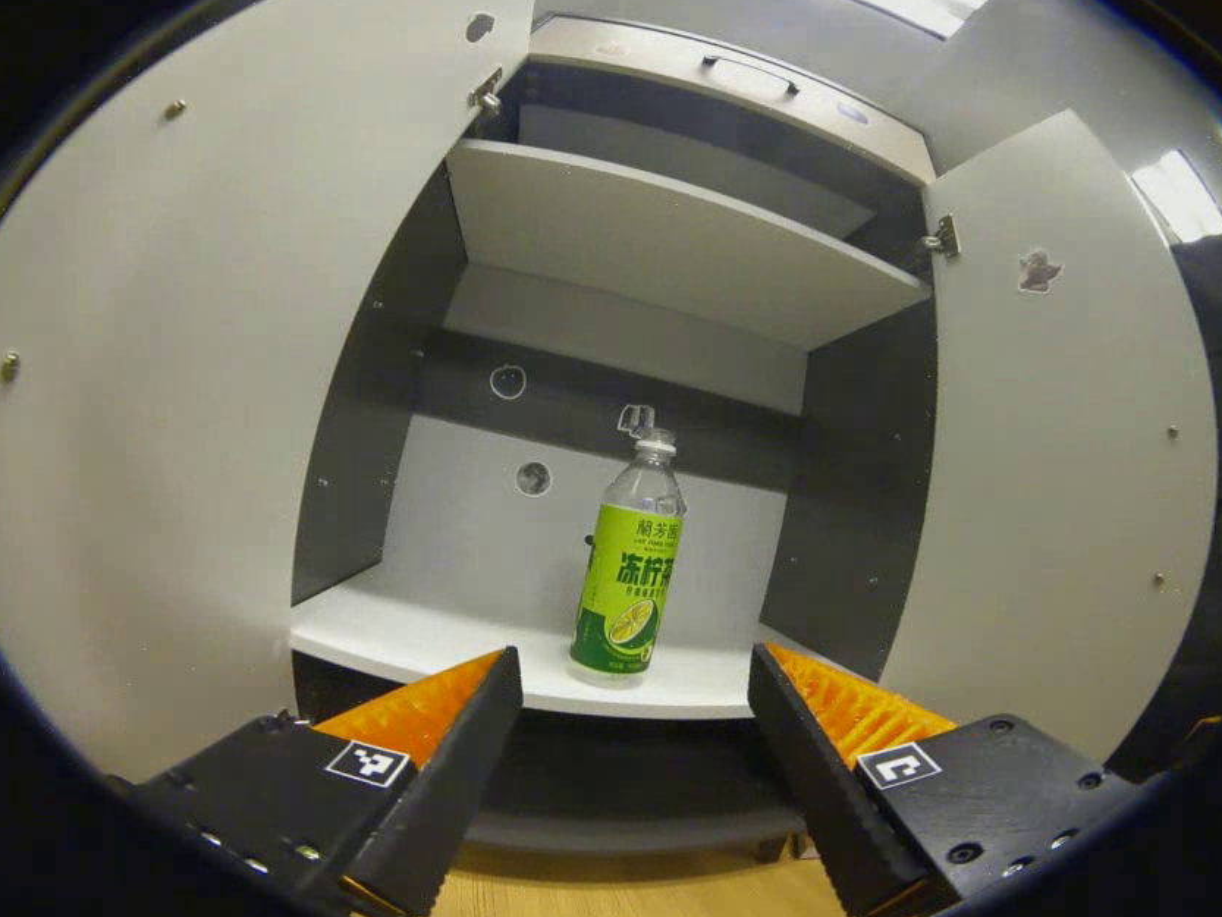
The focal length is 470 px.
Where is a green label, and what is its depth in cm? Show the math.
Pixel: (638, 537)
Edge pixels: (585, 583), (663, 599)
Size in the image = sqrt((663 - 585)**2 + (599 - 583)**2) = 80 px
True size ~ 5.3 cm
Distance = focal length * true size / size in the image = 470 * 5.3 / 80 = 31.1 cm
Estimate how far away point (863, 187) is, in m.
0.427
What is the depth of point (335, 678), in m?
0.285
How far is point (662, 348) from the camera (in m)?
0.553
